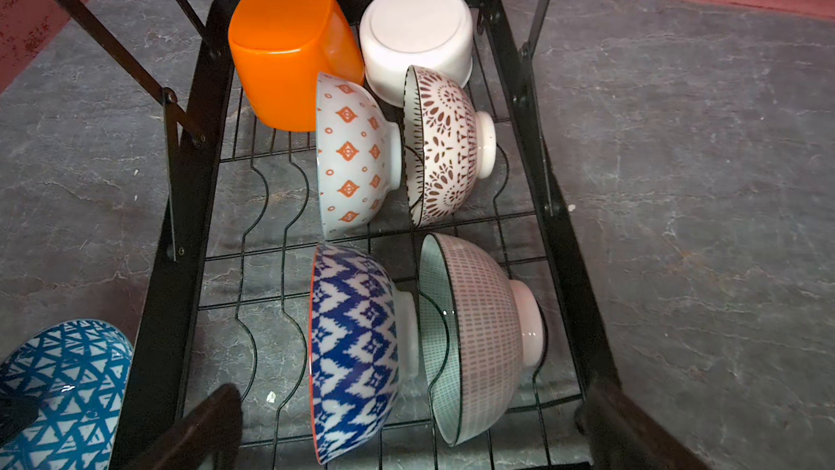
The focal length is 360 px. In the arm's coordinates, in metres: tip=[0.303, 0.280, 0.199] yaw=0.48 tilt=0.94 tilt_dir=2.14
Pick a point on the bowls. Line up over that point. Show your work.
Bowls: pixel (352, 350)
Spot straight below the gripper: (434, 399)
Error right in the image: about -0.034 m
Error up in the image: about 0.021 m
Image right, in the arm's axes = (cos(yaw), sin(yaw)) = (cos(0.48), sin(0.48)) = (0.887, 0.462)
Image up, in the arm's axes = (-sin(yaw), cos(yaw)) = (-0.462, 0.887)
Move = error right * image right + error up * image up = -0.034 * (0.887, 0.462) + 0.021 * (-0.462, 0.887) = (-0.040, 0.003) m
New position = tip + move = (0.303, 0.280) + (-0.040, 0.003) = (0.263, 0.283) m
Length of the move = sqrt((-0.040)^2 + 0.003^2) = 0.040 m
Lined up already (within 0.02 m)? 0.040 >= 0.02, so no
